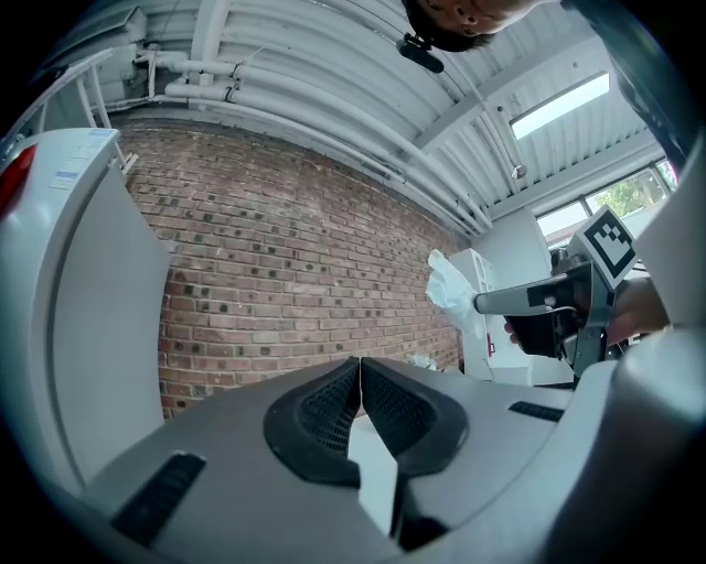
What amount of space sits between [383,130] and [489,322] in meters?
2.314

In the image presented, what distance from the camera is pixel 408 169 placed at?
4.107 feet

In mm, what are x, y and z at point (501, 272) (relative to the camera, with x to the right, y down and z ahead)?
(2267, -81, 2093)

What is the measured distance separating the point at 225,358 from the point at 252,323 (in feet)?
0.598

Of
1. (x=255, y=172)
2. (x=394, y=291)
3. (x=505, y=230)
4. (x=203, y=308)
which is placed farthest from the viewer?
(x=505, y=230)

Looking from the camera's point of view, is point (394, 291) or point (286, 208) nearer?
point (286, 208)

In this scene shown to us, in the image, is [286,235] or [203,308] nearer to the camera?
[203,308]

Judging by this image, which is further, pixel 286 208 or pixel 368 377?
pixel 286 208

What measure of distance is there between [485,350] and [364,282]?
51.27 inches

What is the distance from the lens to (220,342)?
0.531 metres

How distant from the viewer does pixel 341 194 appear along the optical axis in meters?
1.105

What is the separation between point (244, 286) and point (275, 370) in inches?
15.17

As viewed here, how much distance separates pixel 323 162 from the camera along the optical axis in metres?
1.099

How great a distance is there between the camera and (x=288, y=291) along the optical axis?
74.7 cm

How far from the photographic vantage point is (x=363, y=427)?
0.627 m

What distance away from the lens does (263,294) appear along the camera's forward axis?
680 mm

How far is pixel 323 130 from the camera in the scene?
89.4cm

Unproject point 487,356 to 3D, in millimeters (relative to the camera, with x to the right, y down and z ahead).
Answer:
(1186, 709, 1183)

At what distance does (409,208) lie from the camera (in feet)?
5.225

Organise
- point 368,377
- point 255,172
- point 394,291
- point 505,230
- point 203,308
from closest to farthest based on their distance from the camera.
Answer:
point 368,377 < point 203,308 < point 255,172 < point 394,291 < point 505,230

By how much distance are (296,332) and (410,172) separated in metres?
1.517

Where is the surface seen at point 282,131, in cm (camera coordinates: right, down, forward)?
(-51.3, -104.4, 89.9)

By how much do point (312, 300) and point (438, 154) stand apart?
1.912 metres
